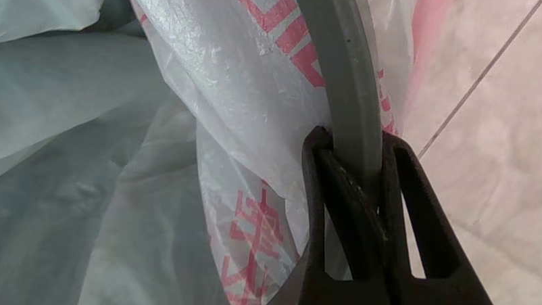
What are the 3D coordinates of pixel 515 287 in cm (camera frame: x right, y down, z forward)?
(25.4, 14.1, 41.8)

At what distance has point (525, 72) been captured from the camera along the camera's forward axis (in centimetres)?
33.3

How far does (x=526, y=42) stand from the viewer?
0.324 metres

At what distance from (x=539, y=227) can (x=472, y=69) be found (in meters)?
0.176

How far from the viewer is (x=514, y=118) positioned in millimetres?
350

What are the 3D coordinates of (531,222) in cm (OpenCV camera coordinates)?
(25.1, 6.7, 38.6)

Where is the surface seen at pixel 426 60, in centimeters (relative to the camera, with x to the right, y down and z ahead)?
(12.9, -7.6, 34.7)

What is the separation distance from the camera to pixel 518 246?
399 mm

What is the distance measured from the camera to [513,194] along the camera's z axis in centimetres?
37.9

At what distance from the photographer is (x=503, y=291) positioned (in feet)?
1.386

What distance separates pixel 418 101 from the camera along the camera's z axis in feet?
1.186

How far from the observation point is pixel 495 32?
0.327m

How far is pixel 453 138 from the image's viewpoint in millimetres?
368
